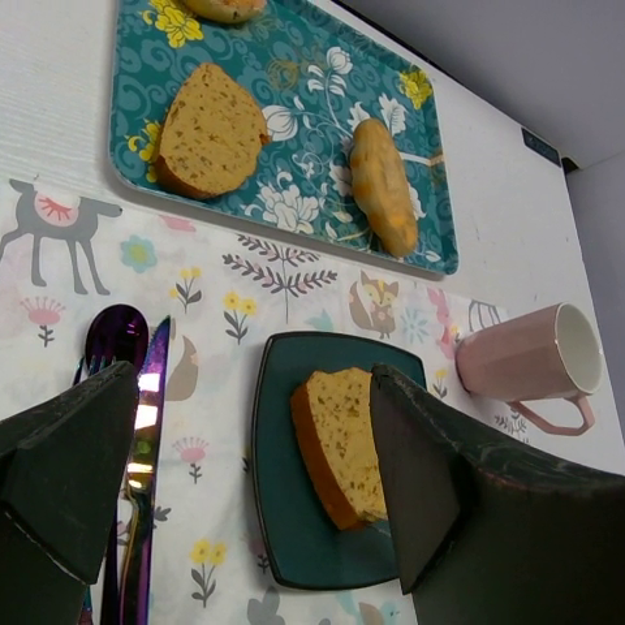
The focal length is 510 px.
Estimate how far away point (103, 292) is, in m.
0.332
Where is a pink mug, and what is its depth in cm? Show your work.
Pixel: (527, 354)
Edge pixels: (515, 318), (553, 433)
Size in pixels = √((553 − 515)² + (433 − 318)²) = 121 px
True size ≈ 11.6 cm
Distance from the camera = focal length × true size ÷ size in pixels = 510 × 11.6 ÷ 121 = 48.9 cm
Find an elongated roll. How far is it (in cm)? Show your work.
Pixel: (383, 184)
Edge pixels: (362, 121), (399, 258)
Size in pixels = √((399 − 362)² + (258 − 121)²) = 142 px
True size ≈ 13.2 cm
Distance from the camera = focal length × true size ÷ size in pixels = 510 × 13.2 ÷ 142 = 47.4 cm
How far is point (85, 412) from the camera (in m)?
0.107
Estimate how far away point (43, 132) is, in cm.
33.6
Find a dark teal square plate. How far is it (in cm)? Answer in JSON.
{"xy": [287, 520], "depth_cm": 34.4}
